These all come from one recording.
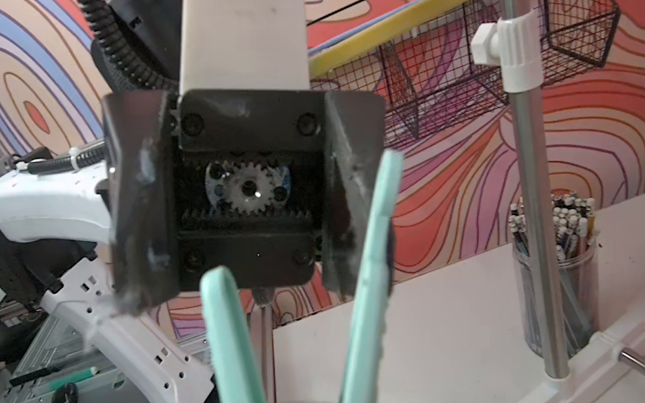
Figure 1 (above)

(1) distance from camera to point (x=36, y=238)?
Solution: approx. 38.1 cm
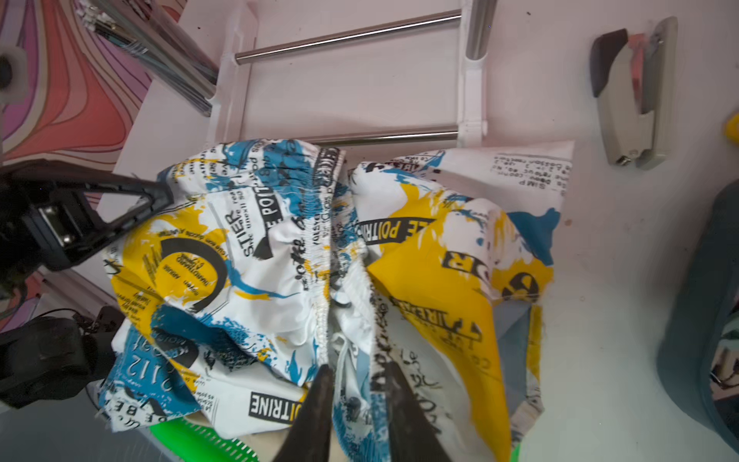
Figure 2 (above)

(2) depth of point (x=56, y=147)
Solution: approx. 50.4 cm
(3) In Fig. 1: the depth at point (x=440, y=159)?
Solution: approx. 76.1 cm
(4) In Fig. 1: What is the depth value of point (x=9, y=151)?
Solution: approx. 65.0 cm
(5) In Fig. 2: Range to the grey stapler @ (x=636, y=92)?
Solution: approx. 27.7 cm
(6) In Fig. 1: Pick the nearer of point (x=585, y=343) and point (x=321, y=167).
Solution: point (x=321, y=167)
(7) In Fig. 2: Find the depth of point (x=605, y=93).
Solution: approx. 28.8 cm
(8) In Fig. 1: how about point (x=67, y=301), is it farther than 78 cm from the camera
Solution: no
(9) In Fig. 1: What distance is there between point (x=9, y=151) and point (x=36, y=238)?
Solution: approx. 36.2 cm
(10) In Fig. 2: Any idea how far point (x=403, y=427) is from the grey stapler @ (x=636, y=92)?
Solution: approx. 40.1 cm
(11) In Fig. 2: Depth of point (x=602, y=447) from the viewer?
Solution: approx. 24.7 cm
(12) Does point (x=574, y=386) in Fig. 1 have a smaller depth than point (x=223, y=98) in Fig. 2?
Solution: no
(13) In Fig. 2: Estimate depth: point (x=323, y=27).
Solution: approx. 45.8 cm
